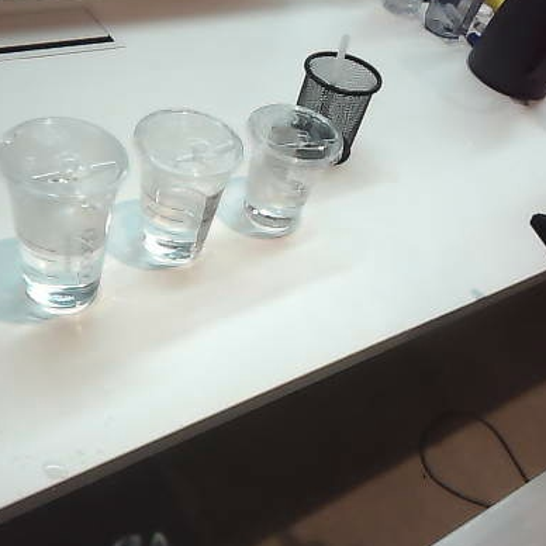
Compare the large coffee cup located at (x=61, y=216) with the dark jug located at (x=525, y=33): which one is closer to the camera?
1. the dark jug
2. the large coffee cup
2. the large coffee cup
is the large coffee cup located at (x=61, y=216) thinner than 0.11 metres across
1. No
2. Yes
2. Yes
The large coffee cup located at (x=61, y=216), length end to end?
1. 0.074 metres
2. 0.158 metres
2. 0.158 metres
